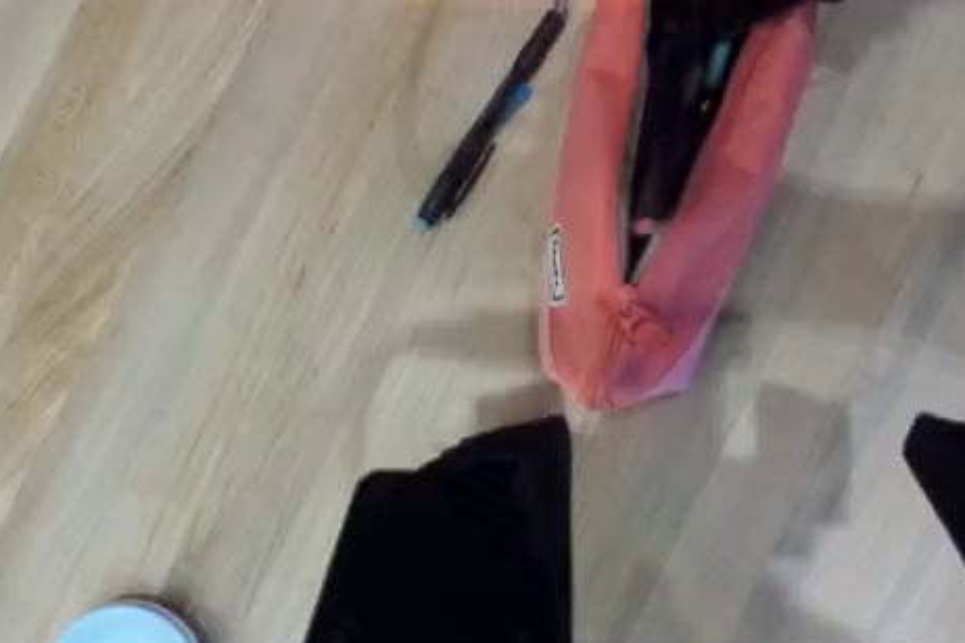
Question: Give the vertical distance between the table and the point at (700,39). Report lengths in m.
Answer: around 0.052 m

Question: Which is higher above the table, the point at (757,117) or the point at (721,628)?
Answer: the point at (757,117)

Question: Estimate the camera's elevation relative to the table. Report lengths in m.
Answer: around 0.396 m

